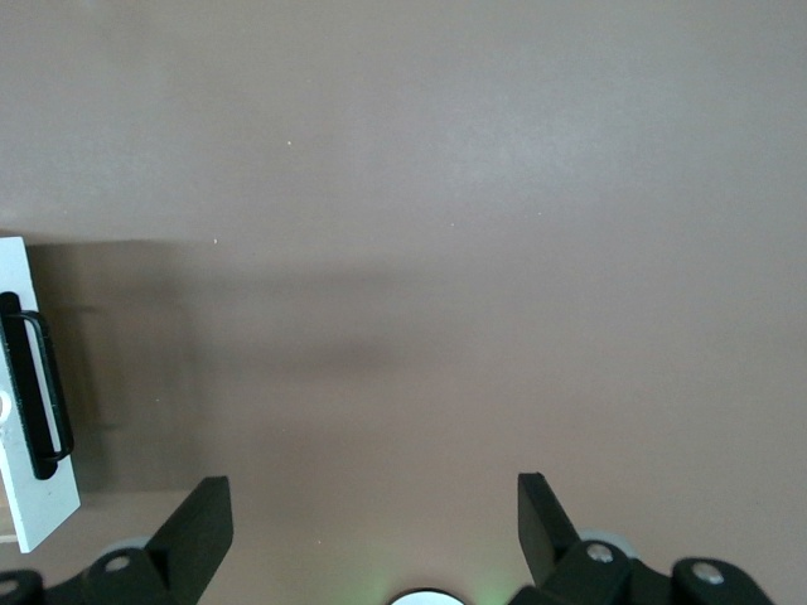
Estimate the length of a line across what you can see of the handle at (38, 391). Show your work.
True size: about 19.8 cm
Endpoints: (15, 294), (57, 467)
Size in the image = sqrt((57 - 15)^2 + (467 - 294)^2) = 178 px
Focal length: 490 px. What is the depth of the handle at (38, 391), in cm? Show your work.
Distance = focal length * true size / size in the image = 490 * 19.8 / 178 = 54.5 cm
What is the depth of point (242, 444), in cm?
67.4
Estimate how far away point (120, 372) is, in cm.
66.3
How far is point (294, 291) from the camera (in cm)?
62.4
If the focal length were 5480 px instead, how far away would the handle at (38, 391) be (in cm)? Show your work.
Distance = focal length * true size / size in the image = 5480 * 19.8 / 178 = 609.6 cm
